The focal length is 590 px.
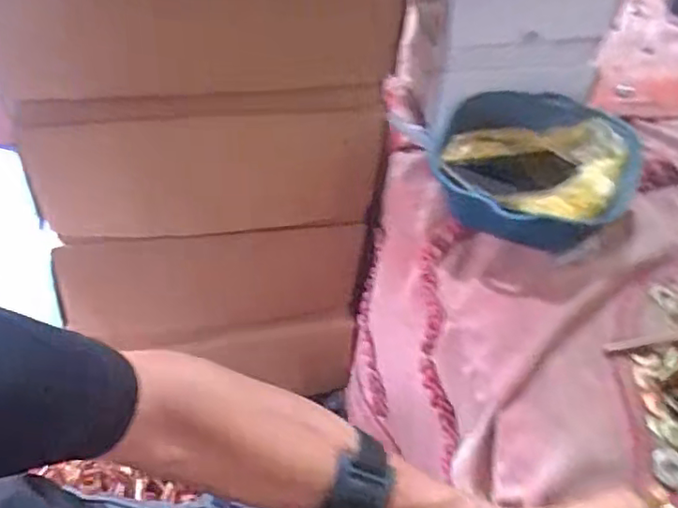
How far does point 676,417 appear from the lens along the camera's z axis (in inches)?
19.40

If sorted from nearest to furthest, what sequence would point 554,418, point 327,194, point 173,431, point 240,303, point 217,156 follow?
1. point 173,431
2. point 554,418
3. point 217,156
4. point 327,194
5. point 240,303

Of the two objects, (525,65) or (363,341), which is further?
(363,341)

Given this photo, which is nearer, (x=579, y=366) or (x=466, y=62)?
(x=579, y=366)

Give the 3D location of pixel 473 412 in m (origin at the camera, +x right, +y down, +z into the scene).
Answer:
(0.111, 0.133, 0.516)

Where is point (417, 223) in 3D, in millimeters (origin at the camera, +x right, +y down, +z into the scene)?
(79, -32, 616)

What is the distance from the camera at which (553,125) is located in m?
0.655

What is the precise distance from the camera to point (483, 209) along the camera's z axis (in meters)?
0.545

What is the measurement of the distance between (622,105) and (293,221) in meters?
0.426

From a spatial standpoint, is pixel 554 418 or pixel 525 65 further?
pixel 525 65

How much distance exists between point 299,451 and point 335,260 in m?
0.455

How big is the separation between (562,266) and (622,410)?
0.147 metres

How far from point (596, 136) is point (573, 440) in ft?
1.082

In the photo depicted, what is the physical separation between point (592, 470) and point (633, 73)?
1.856 ft

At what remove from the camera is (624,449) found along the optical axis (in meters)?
0.467

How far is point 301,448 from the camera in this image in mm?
361

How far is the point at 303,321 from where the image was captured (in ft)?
2.805

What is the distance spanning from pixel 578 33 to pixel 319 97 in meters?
0.279

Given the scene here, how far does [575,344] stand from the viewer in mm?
525

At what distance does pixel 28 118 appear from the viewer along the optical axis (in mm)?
534

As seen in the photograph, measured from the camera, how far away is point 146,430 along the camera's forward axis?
340 millimetres

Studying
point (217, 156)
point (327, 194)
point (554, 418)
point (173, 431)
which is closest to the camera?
point (173, 431)

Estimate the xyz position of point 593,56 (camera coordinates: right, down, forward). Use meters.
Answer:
(0.275, -0.216, 0.656)
